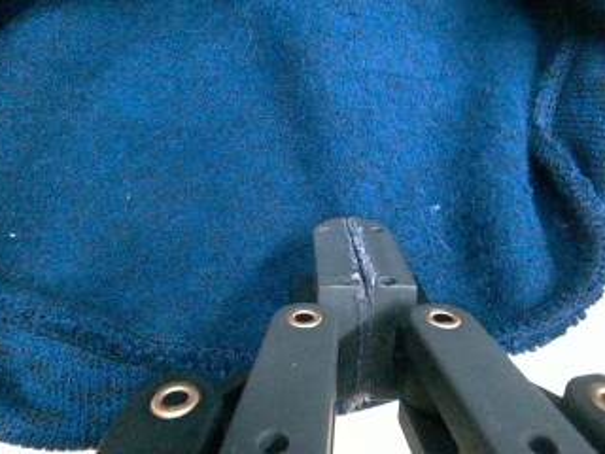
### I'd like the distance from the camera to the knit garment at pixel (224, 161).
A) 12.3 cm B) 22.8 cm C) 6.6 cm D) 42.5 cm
A

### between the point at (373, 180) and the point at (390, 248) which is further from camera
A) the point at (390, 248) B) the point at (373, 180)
B

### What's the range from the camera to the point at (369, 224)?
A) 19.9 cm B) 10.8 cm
B

